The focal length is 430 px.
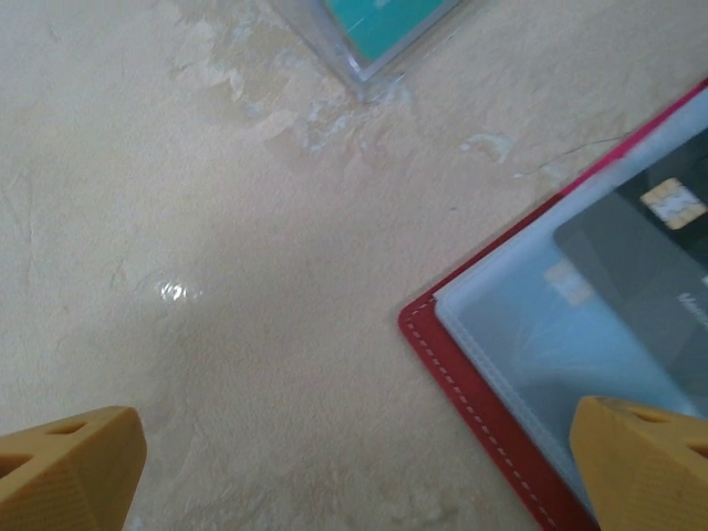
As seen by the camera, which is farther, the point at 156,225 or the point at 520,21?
the point at 156,225

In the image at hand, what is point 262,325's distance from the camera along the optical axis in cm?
14.3

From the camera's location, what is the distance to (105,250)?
0.574ft

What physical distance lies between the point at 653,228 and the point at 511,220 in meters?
0.034

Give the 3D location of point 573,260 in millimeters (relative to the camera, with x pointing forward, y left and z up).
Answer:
(107, -56, 1)

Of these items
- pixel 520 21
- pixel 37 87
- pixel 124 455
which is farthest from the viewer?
pixel 37 87

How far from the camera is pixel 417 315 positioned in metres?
0.123

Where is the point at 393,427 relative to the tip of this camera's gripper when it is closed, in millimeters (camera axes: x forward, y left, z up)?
(28, -12, -12)

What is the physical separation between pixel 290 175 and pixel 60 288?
0.111 meters

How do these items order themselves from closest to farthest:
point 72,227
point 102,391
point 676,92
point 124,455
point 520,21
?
point 124,455 < point 676,92 < point 520,21 < point 102,391 < point 72,227

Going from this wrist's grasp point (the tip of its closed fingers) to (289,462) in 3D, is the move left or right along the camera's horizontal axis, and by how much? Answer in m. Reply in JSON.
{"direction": "left", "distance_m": 0.019}

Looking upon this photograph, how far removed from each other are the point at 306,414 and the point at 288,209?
0.068 metres

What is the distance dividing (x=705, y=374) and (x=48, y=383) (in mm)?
212

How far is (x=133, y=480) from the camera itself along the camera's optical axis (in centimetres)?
9.1

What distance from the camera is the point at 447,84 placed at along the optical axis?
141 millimetres

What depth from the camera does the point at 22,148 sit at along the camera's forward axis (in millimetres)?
210

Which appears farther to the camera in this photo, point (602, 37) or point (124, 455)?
point (602, 37)

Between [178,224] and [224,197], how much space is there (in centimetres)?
2.1

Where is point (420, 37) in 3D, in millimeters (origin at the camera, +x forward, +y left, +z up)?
(144, -24, 76)

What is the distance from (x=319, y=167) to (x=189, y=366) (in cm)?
8.2

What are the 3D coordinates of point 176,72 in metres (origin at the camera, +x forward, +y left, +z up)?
(0.185, 0.075, 0.082)

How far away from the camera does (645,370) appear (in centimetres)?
9.7

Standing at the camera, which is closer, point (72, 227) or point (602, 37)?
point (602, 37)

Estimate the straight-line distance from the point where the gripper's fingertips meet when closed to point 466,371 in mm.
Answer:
36

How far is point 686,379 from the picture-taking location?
0.308 ft

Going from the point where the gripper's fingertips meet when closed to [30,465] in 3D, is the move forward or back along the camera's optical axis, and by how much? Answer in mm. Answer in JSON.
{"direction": "back", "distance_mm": 26}

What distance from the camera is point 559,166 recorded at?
123 mm
